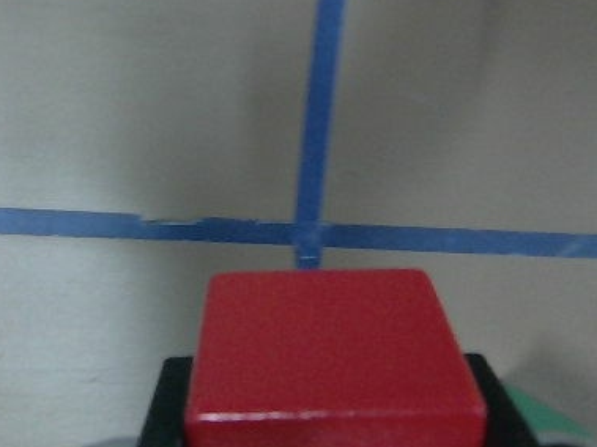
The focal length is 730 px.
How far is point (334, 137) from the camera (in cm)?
26.5
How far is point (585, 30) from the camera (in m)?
0.260
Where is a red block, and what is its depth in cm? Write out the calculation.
Pixel: (334, 398)
Opposite edges: (191, 389), (476, 389)
Size in pixels = 476 - 191 = 285 px
True size: about 4.9 cm
Depth = focal length * true size / size in pixels = 730 * 4.9 / 285 = 12.6 cm
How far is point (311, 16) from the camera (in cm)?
25.4
